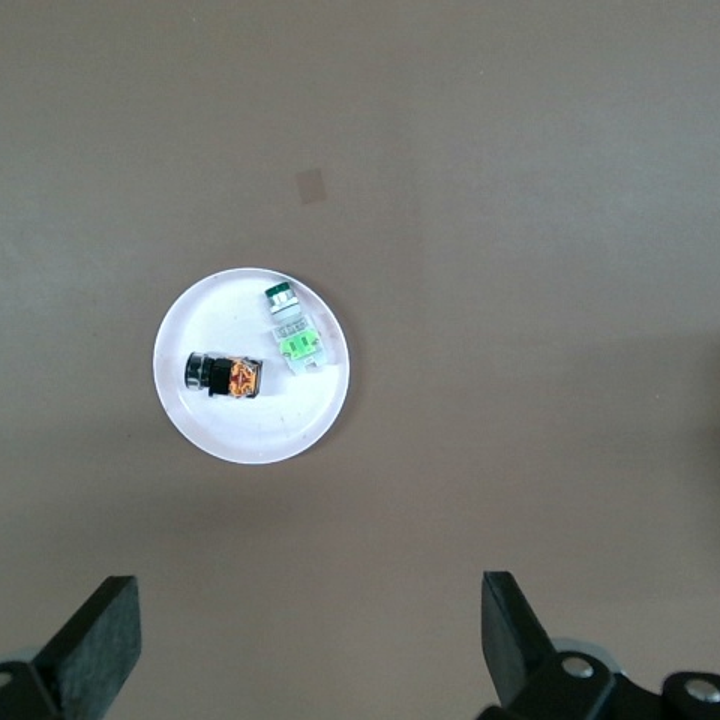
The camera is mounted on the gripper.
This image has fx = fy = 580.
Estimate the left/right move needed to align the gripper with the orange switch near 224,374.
Taken left-right from the claw, the orange switch near 224,374 is located 106 millimetres left.
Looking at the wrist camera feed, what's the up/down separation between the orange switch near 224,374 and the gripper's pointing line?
In the wrist view, the vertical jog that puts the tool tip in line with the orange switch near 224,374 is 23 millimetres up.
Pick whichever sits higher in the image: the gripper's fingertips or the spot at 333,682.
The gripper's fingertips are higher in the image.
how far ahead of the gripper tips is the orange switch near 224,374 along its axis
The fingertips would draw even with the orange switch near 224,374 after a forward move of 370 millimetres.
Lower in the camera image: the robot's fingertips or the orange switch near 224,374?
In the camera image, the robot's fingertips appear lower than the orange switch near 224,374.
